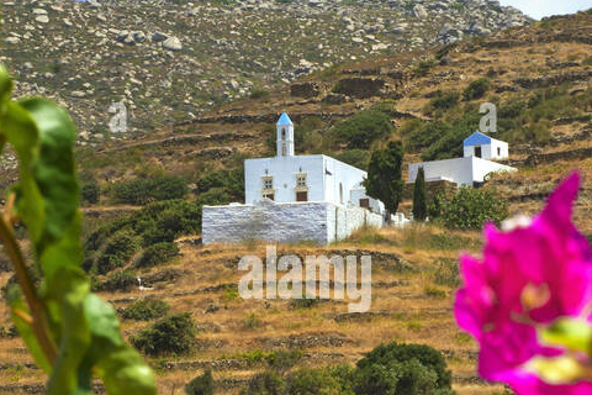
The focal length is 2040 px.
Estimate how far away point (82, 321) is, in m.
0.645
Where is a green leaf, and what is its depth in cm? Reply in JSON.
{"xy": [46, 179], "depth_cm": 67.0}
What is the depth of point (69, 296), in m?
0.651
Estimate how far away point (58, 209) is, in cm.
66.6
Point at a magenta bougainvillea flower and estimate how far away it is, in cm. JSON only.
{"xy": [526, 283], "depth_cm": 63.8}
